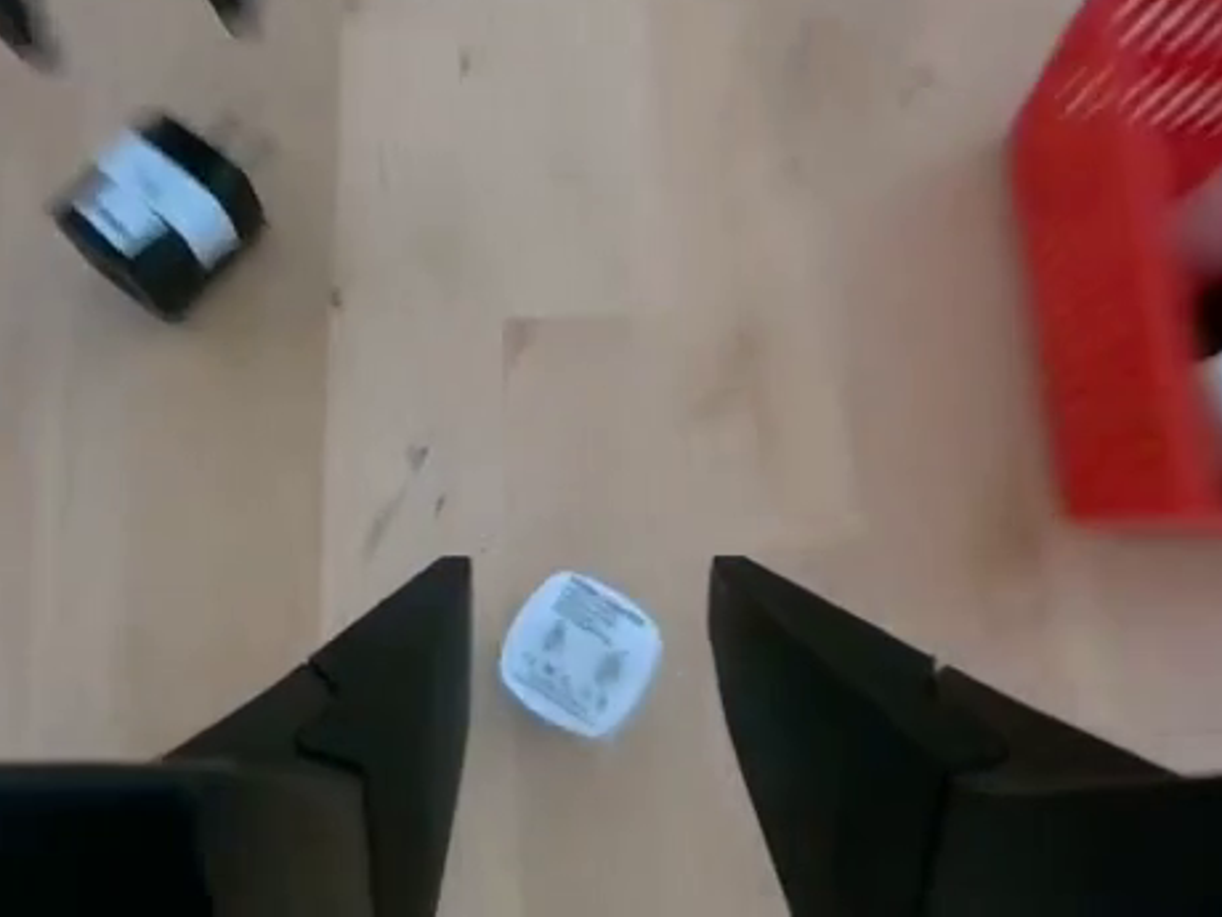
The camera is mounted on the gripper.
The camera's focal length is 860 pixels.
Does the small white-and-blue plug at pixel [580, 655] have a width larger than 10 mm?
Yes.
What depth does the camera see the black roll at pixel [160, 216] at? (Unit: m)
Approximately 0.201 m.
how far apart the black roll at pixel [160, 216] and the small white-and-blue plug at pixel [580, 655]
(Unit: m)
Approximately 0.138 m.
